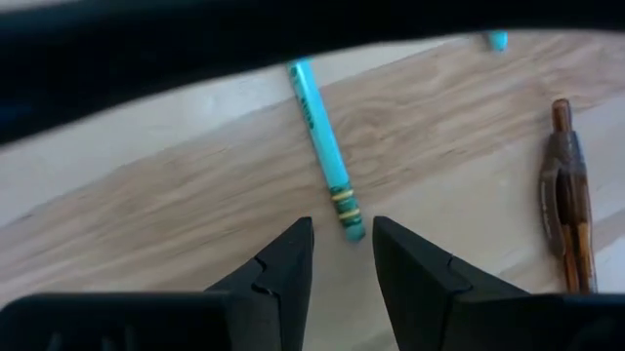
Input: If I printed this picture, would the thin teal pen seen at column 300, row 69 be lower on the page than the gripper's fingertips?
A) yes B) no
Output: B) no
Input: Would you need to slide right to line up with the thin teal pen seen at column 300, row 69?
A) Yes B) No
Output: B) No
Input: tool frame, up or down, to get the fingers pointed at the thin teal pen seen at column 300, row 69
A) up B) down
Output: A) up
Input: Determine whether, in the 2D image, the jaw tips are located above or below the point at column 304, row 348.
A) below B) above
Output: B) above
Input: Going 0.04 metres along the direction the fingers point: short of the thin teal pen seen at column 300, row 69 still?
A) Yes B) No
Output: B) No
